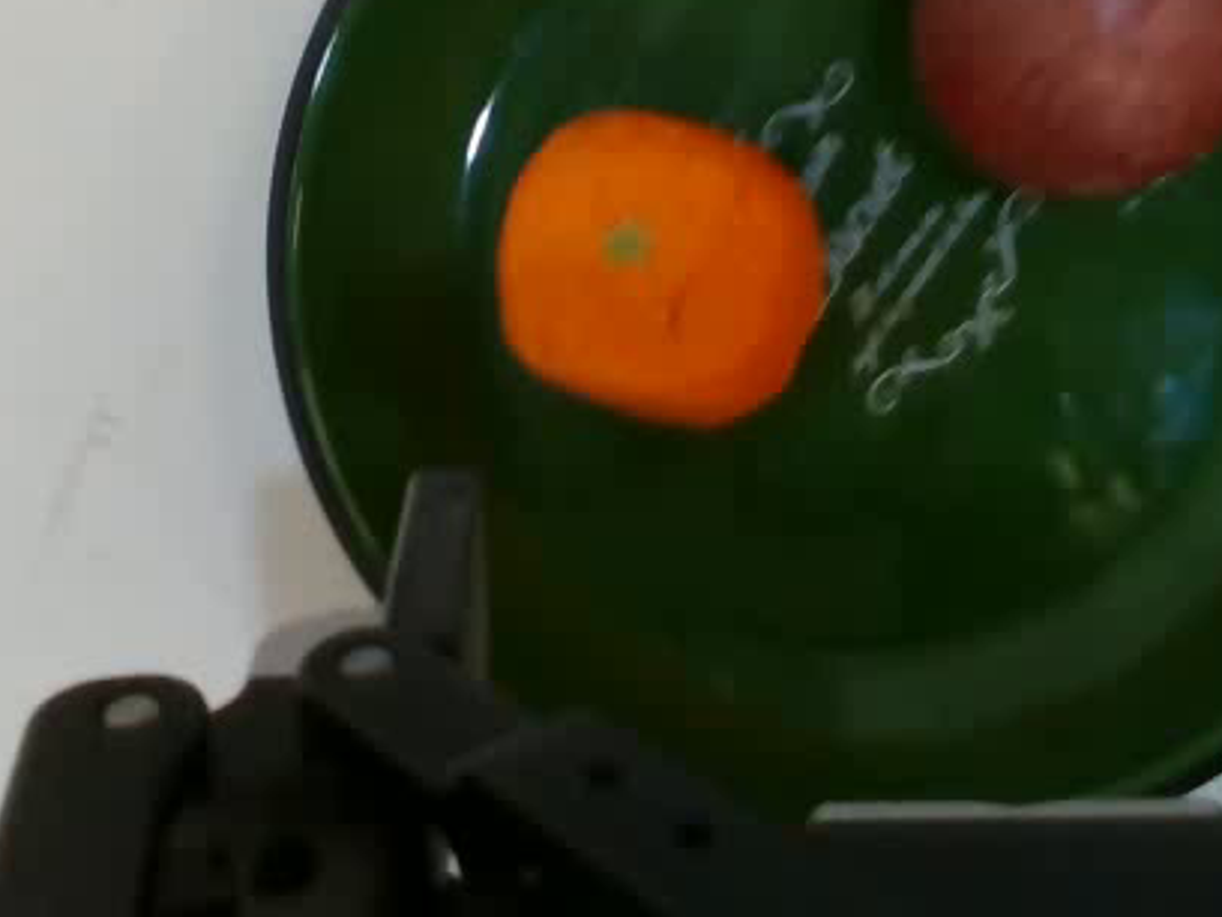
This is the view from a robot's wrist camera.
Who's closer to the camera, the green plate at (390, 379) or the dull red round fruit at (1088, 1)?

dull red round fruit

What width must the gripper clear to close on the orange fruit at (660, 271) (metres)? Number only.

0.061

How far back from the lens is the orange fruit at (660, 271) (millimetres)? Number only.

322

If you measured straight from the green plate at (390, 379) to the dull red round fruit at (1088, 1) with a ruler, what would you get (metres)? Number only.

0.155

